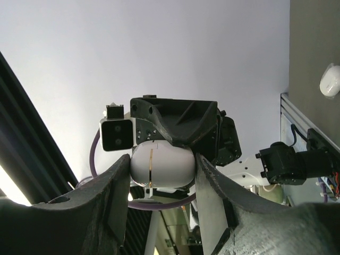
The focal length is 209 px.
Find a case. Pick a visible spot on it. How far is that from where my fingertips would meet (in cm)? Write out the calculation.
Where the fingertips would meet: pixel (164, 157), depth ≈ 14.9 cm
Case: pixel (162, 165), depth ≈ 13.5 cm
Forward = object depth - fingertip depth = 13.5 - 14.9 = -1.4 cm
Right of the fingertips ≈ -0.1 cm
Down from the fingertips ≈ 0.3 cm
Straight-line distance = √(forward² + right² + down²) = √((-1.4)² + (-0.1)² + 0.3²) = 1.4 cm
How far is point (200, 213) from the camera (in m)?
0.118
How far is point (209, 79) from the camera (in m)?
0.697
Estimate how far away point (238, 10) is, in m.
0.586
